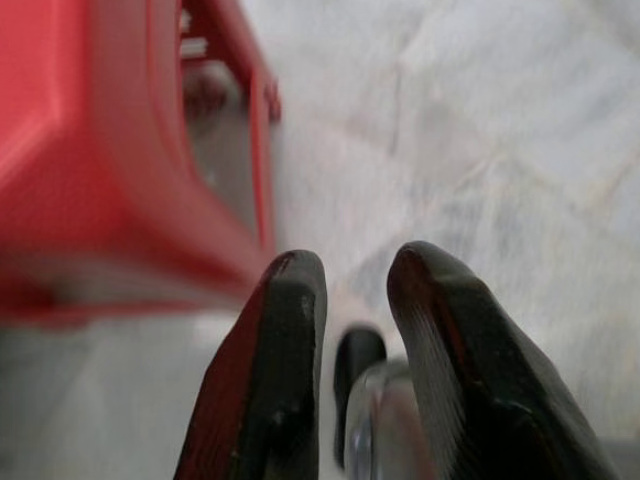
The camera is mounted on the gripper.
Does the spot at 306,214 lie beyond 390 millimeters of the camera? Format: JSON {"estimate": true}
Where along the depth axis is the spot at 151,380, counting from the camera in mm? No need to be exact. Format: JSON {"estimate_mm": 624}
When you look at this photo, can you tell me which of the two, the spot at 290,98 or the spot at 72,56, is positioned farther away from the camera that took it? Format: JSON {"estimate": "spot at 290,98"}
